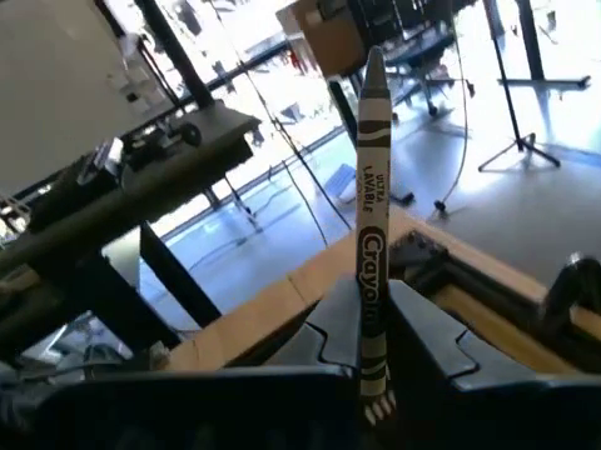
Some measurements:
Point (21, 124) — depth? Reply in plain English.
I'd say 2.48 metres.
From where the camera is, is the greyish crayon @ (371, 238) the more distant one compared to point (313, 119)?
nope
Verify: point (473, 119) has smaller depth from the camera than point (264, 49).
yep
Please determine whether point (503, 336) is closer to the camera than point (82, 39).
yep
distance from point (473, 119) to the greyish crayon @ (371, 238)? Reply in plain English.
~2.88 metres
